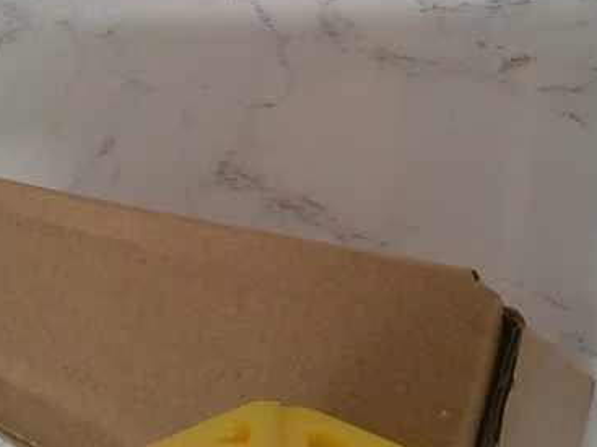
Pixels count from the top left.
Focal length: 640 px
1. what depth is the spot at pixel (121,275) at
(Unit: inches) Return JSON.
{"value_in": 5.6}
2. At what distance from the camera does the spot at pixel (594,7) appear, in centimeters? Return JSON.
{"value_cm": 24.8}
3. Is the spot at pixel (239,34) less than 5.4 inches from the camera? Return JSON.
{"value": false}
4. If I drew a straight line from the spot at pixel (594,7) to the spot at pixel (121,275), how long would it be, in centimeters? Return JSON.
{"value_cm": 21.0}
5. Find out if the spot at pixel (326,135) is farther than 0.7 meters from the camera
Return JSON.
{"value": false}
